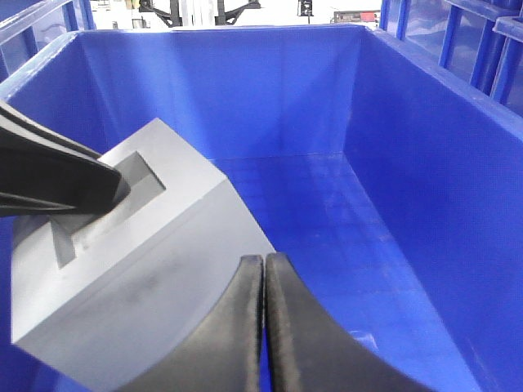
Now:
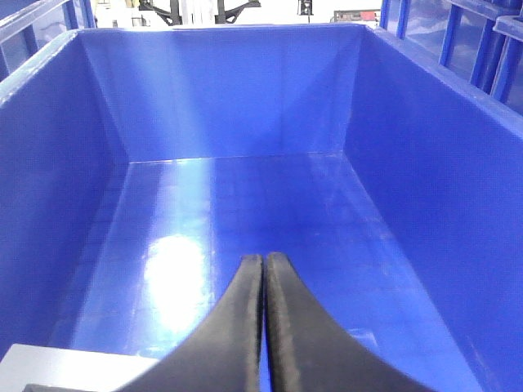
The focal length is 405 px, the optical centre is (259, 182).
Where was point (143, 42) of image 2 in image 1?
[143, 44]
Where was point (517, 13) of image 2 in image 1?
[517, 14]
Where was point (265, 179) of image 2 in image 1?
[265, 180]
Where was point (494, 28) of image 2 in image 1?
[494, 29]
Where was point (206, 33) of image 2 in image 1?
[206, 34]
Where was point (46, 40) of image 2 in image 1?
[45, 42]
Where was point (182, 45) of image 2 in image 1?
[182, 47]
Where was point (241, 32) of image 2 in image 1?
[241, 33]
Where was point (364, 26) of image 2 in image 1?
[363, 27]
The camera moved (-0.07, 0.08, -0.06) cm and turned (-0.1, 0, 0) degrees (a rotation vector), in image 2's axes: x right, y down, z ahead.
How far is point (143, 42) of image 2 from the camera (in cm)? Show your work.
Match in image 1: (143, 44)
Lens distortion: small
Corrected for the turn = (143, 44) rotated by (0.1, 0, 0) degrees = (143, 43)
Shift in y = 43 - 42 = 1 px, too small to triangulate
Estimated depth ~ 46.1 cm
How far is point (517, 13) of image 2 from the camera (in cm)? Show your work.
Match in image 1: (517, 14)
Lens distortion: small
Corrected for the turn = (517, 14) rotated by (0.1, 0, 0) degrees = (517, 13)
Shift in x = 517 - 517 = 0 px, too small to triangulate
Estimated depth ~ 47.6 cm
